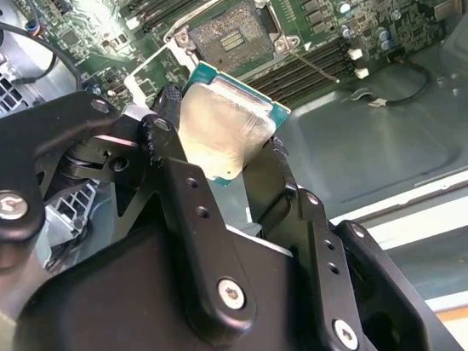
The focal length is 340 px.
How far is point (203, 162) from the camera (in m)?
0.155
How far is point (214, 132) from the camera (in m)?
0.145
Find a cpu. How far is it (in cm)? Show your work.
Position in the image: (224, 126)
Endpoints: (181, 104), (259, 149)
Apparent size = sqrt((259 - 181)^2 + (149 - 104)^2) = 90 px
Actual size: about 4.0 cm
Depth = focal length * actual size / apparent size = 340 * 4.0 / 90 = 15.1 cm
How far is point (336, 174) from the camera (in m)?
0.249
